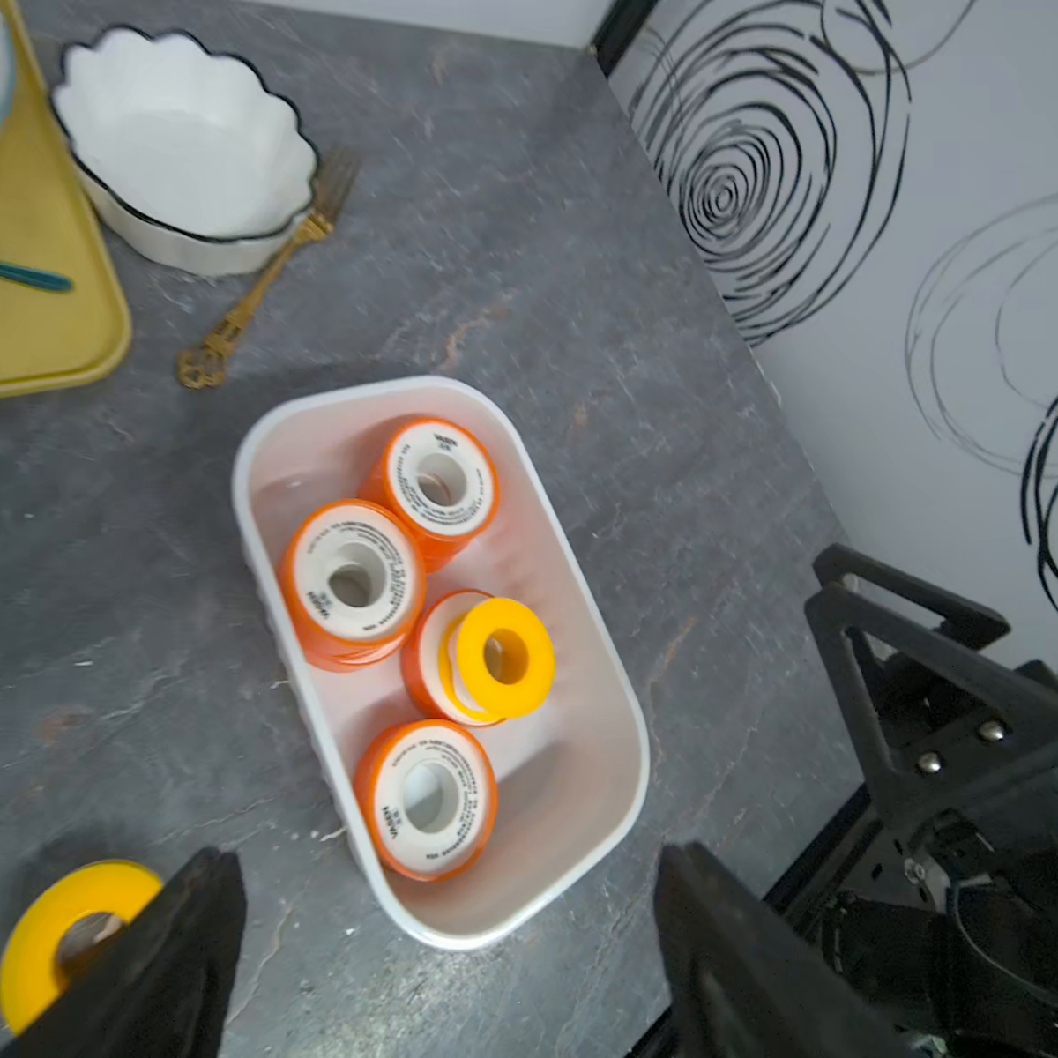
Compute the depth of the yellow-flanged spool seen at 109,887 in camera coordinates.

Approximately 23.4 cm.

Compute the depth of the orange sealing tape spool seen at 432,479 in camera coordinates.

Approximately 33.1 cm.

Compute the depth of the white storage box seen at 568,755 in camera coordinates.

Approximately 35.0 cm.

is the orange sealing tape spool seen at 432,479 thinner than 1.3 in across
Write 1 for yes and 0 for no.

0

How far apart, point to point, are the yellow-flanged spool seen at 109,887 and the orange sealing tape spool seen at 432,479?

Approximately 22.5 cm.

